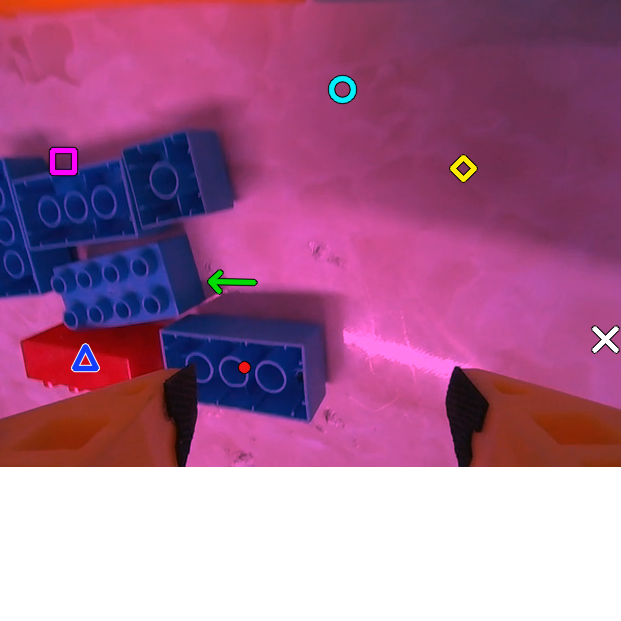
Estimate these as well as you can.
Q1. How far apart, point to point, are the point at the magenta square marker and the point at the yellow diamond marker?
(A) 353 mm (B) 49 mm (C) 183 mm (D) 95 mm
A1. C

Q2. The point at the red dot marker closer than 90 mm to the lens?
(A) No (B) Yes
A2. A

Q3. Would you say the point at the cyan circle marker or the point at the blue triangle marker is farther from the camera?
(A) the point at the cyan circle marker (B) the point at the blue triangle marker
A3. B

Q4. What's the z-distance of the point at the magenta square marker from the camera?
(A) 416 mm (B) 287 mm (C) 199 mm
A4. C

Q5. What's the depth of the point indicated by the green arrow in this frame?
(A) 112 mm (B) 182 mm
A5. B

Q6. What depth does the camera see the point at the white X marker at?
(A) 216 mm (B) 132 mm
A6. B

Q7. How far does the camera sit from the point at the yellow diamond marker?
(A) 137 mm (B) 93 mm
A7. A

